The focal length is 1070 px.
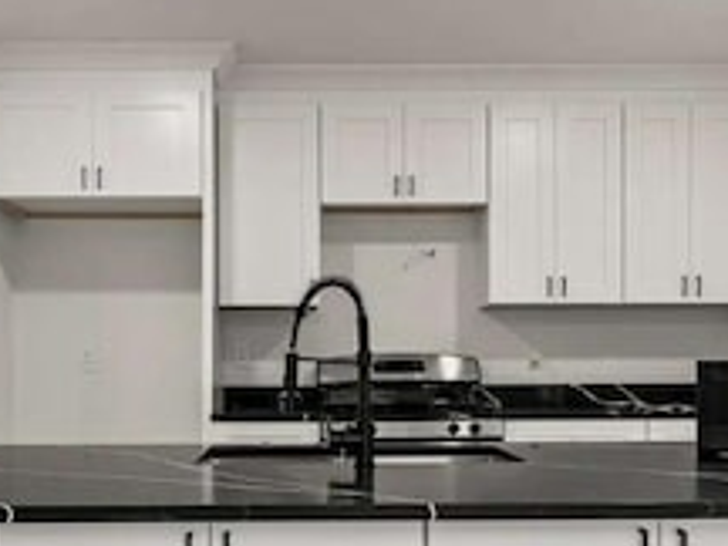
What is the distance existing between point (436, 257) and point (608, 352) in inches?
38.3

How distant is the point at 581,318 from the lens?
17.6 ft

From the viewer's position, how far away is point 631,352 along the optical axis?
5360 mm

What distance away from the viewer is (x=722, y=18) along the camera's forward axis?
4424mm

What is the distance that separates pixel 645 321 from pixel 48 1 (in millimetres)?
3137

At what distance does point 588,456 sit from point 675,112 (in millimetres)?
2910

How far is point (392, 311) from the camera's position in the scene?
17.5ft

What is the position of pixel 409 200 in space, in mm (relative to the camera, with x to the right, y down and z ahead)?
(203, -322, 4996)

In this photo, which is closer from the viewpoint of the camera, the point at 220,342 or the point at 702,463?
the point at 702,463

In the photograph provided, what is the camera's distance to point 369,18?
14.2 ft

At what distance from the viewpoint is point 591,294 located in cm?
503

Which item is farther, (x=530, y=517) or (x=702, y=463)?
(x=702, y=463)

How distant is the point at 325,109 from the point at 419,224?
30.5 inches

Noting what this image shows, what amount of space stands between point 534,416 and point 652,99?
160 cm

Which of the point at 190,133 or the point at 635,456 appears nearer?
the point at 635,456

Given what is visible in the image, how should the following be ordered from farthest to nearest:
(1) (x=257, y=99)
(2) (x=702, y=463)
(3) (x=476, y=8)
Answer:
(1) (x=257, y=99)
(3) (x=476, y=8)
(2) (x=702, y=463)

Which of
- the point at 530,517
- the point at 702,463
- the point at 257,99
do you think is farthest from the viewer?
the point at 257,99

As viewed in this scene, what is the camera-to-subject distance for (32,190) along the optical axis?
4610mm

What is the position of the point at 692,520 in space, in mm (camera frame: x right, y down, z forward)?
(603, 459, 1963)

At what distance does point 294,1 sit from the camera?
4109mm

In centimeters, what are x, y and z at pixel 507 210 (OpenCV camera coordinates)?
(65, -27, 502)

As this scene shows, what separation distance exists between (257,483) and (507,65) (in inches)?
130

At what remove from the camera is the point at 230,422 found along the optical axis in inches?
180
